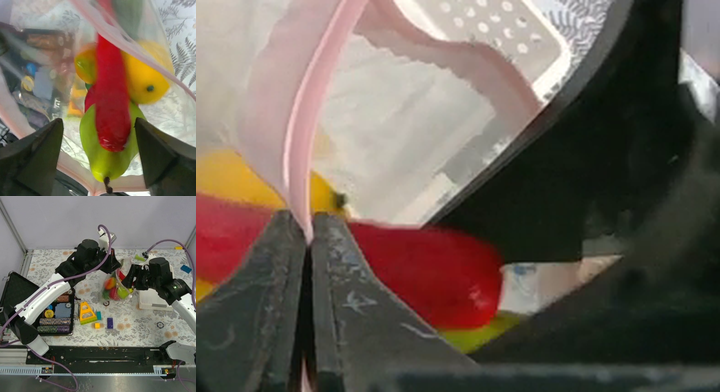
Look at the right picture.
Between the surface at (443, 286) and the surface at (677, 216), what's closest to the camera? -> That's the surface at (677, 216).
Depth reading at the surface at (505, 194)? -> It's 9.5 inches away.
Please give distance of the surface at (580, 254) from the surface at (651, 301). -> Around 3.5 inches.
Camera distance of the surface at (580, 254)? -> 10.0 inches.
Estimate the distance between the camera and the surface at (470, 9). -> Approximately 22.6 inches.
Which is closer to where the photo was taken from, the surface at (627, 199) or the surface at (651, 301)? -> The surface at (651, 301), I think.
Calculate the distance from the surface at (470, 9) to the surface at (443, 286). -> About 15.1 inches.
